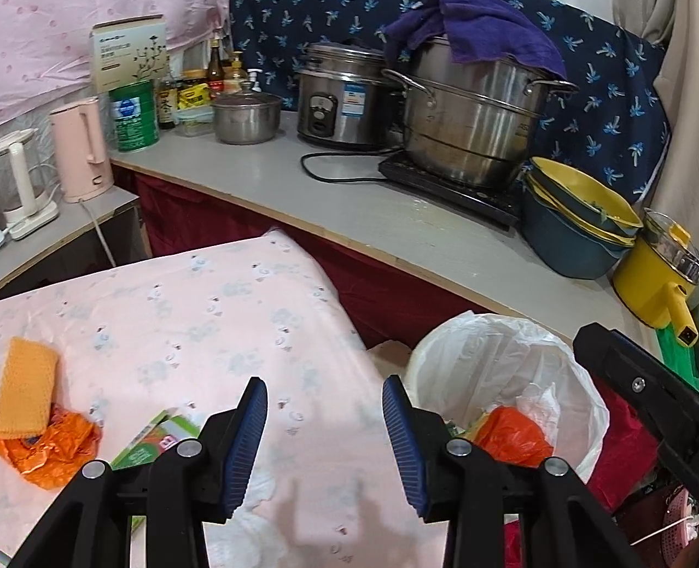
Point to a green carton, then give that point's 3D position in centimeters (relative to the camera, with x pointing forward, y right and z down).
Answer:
(152, 436), at (22.5, -16.3, 12.7)

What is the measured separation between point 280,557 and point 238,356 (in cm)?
20.4

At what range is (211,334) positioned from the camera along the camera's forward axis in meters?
0.344

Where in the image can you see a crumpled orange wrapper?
(48, 447)

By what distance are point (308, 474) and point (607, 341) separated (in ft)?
0.778

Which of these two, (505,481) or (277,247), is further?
(277,247)

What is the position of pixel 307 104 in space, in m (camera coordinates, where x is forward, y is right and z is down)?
(0.713, -0.093, -0.427)

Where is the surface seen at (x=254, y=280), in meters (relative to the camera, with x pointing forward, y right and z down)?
(0.416, -0.120, -0.005)

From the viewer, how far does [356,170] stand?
0.681m

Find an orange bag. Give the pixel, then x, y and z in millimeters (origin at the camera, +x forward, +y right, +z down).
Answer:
(513, 436), at (333, 197, 176)

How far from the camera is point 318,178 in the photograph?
2.028ft

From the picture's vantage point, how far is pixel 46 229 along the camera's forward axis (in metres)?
0.503

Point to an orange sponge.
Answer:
[25, 391]

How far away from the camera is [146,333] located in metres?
0.330

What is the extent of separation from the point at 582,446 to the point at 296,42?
1243 millimetres

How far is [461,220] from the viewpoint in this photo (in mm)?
570

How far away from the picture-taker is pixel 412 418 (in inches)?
3.59

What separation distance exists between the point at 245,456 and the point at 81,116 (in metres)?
0.808

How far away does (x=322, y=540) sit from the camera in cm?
20.2

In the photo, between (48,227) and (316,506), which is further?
(48,227)
